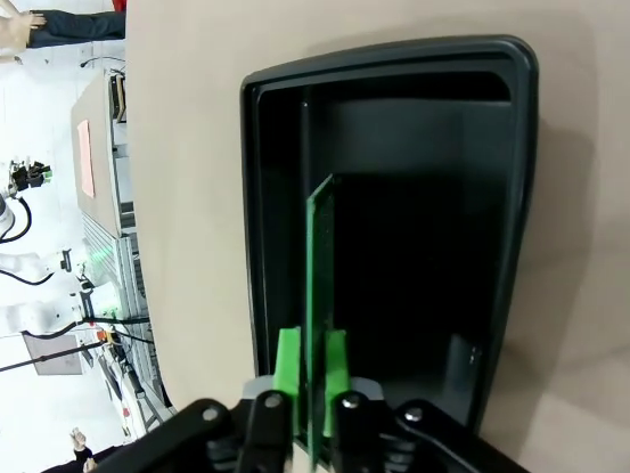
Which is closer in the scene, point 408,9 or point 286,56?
point 408,9

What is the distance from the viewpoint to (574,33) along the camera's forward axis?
0.094 meters

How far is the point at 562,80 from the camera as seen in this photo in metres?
0.102

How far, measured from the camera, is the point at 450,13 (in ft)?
0.412

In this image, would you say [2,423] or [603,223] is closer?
[603,223]

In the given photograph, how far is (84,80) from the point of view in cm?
249.5

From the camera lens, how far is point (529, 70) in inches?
3.21

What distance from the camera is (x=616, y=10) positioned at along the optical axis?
81mm

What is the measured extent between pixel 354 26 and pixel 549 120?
0.093m

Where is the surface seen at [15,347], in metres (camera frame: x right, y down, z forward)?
(-2.048, 0.749, 2.210)

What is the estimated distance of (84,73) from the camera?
2.482 metres

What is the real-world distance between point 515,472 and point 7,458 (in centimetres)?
352.9

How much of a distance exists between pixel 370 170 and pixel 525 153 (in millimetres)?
84

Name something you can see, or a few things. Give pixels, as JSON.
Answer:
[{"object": "BCB", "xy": [319, 268]}]

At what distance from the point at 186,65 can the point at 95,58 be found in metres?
2.911

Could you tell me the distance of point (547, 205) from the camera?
0.375 feet

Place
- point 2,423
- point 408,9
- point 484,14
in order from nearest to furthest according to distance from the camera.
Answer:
point 484,14
point 408,9
point 2,423

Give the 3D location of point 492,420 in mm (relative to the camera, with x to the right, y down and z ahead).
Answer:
(70, 72, 140)
